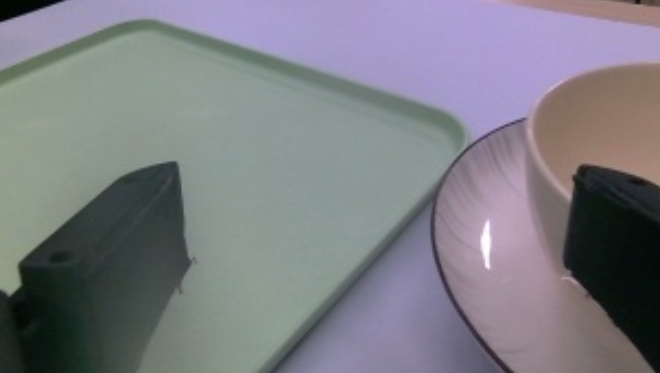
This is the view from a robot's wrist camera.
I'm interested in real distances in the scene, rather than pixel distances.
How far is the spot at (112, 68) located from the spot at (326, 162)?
~0.245 m.
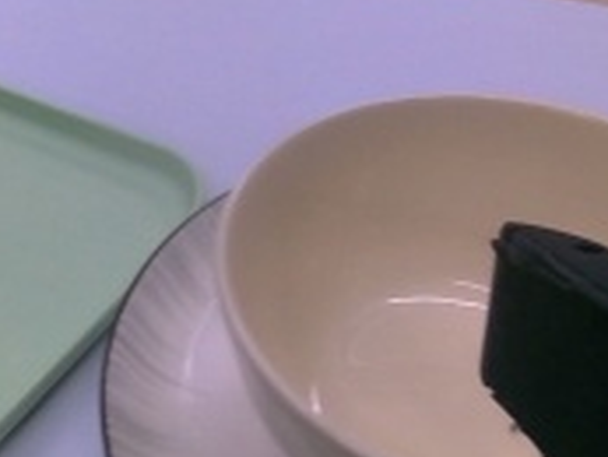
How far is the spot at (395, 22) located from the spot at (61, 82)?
~0.168 m.
